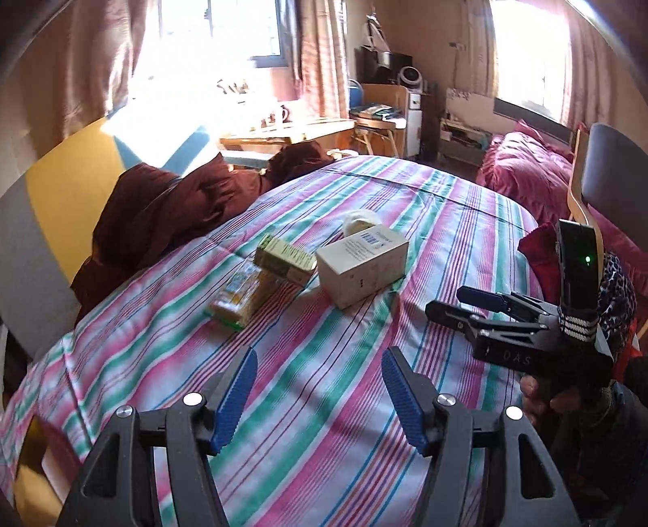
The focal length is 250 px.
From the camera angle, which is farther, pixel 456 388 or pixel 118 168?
pixel 118 168

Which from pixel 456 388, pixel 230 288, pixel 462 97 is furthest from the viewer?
pixel 462 97

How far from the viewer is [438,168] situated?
82.29 inches

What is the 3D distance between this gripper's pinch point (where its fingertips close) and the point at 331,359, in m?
0.103

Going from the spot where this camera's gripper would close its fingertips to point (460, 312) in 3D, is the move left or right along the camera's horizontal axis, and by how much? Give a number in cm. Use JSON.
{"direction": "right", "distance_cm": 11.2}

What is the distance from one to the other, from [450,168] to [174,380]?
2.714 m

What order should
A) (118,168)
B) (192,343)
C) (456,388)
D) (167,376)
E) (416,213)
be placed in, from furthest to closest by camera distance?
(118,168) > (416,213) > (192,343) > (167,376) > (456,388)

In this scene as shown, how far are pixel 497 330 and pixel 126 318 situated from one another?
0.415 m

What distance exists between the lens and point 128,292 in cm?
30.8

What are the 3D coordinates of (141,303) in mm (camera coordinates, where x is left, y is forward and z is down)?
(252, 290, 28)

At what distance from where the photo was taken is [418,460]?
145 mm

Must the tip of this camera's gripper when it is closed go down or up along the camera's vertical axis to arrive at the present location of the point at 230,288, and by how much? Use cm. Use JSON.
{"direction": "up", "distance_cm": 3.0}

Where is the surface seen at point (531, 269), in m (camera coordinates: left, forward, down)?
(-0.334, 0.284, -0.022)

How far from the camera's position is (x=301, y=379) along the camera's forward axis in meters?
0.211

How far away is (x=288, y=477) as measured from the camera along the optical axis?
0.147 meters

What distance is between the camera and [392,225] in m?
0.385

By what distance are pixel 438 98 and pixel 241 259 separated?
2856 mm

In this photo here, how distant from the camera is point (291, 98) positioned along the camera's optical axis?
1279mm

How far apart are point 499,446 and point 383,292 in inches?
9.34

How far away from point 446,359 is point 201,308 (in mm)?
280

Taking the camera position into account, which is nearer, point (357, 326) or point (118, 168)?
point (357, 326)

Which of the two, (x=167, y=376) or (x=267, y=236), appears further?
(x=267, y=236)

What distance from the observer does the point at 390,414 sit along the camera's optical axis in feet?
0.585

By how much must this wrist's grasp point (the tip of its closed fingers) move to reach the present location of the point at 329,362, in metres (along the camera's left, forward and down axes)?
(-0.010, 0.094, 0.038)

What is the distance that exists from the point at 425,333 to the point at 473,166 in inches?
105.39

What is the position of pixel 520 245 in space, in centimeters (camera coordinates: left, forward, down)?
(-33.2, 30.7, -6.2)

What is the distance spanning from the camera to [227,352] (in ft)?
0.779
